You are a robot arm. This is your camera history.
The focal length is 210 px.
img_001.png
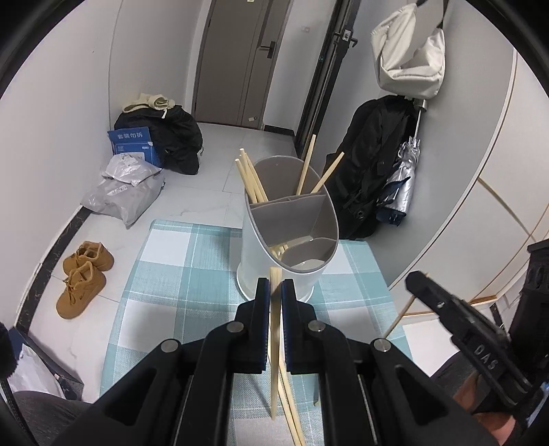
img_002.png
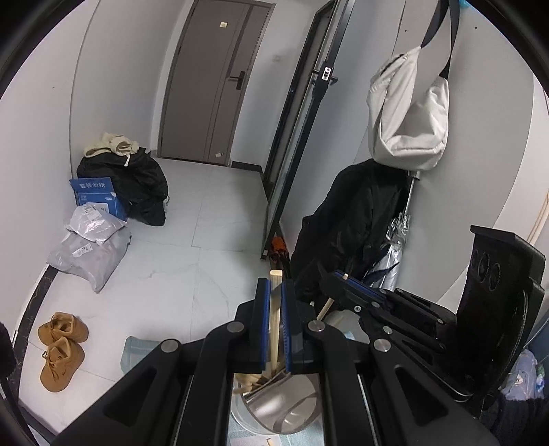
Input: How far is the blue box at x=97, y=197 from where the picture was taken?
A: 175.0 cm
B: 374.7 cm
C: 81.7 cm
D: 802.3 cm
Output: C: 81.7 cm
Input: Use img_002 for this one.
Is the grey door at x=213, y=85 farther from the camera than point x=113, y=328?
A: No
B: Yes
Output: B: Yes
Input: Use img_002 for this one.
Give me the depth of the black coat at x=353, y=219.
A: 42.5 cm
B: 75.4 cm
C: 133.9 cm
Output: A: 42.5 cm
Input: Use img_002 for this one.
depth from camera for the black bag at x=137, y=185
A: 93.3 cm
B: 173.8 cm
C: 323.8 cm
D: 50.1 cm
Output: A: 93.3 cm
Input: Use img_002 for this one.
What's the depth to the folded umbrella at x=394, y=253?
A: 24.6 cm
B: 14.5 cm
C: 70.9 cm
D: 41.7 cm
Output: D: 41.7 cm
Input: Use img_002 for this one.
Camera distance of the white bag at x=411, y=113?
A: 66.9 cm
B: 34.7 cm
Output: B: 34.7 cm
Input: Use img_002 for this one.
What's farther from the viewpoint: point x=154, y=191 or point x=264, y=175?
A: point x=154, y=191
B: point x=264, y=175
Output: B: point x=264, y=175
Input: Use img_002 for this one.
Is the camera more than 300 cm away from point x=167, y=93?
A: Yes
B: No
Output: B: No
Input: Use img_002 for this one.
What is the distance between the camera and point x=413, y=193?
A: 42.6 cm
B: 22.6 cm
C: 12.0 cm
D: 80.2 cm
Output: A: 42.6 cm
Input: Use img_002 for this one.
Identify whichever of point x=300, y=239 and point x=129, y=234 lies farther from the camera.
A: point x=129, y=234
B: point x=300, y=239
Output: A: point x=129, y=234
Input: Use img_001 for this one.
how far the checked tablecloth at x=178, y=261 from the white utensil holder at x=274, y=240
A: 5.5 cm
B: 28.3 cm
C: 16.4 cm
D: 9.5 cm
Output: C: 16.4 cm
